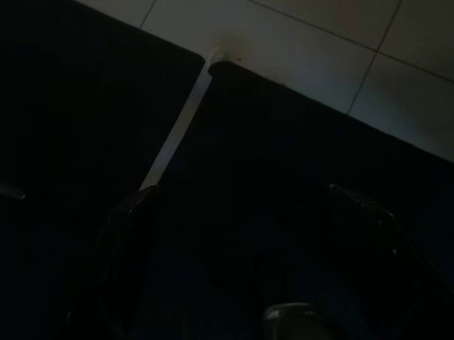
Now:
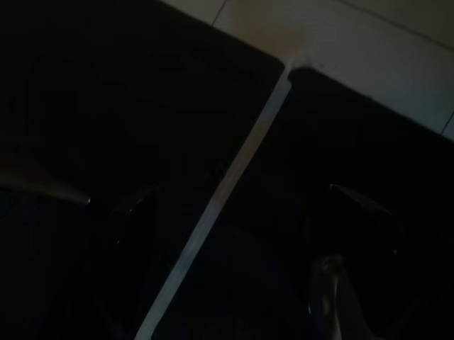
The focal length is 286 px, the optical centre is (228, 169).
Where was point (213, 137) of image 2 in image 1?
[143, 128]
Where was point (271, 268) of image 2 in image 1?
[199, 246]
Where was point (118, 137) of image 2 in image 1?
[54, 133]
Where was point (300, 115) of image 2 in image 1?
[221, 103]
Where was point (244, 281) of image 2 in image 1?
[174, 261]
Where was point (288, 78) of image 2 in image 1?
[208, 71]
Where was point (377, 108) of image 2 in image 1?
[289, 93]
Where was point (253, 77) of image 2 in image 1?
[177, 72]
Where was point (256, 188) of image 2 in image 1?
[183, 173]
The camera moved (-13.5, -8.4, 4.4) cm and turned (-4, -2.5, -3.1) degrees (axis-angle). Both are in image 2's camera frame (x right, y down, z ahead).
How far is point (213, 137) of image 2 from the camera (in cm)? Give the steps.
Same point in image 1: (143, 128)
Lens distortion: small
Corrected for the turn = (143, 128) rotated by (4, 2.5, 3.1) degrees = (158, 104)
Disparity in x = 158 - 213 = -55 px
Pixels from centre = 158 - 228 = -70 px
Depth = (focal length · move right - pixels from centre · move ahead) / disparity = (286 · (-13.5) - (-70) · 4.4) / (-55) = (-3861 - (-308)) / (-55) = -3553 / (-55) = 64.6 cm
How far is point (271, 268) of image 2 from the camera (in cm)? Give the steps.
Same point in image 1: (199, 246)
Lens distortion: small
Corrected for the turn = (199, 246) rotated by (4, 2.5, 3.1) degrees = (208, 223)
Disparity in x = 208 - 271 = -63 px
Pixels from centre = 208 - 228 = -20 px
Depth = (focal length · move right - pixels from centre · move ahead) / disparity = (286 · (-13.5) - (-20) · 4.4) / (-63) = (-3861 - (-88)) / (-63) = -3773 / (-63) = 59.9 cm
